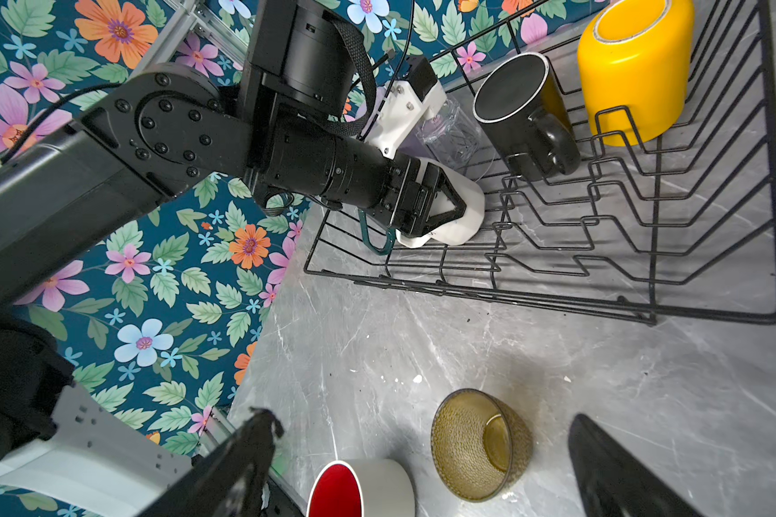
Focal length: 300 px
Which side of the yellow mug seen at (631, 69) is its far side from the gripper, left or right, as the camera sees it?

right

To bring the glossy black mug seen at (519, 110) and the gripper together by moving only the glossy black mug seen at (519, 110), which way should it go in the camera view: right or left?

left

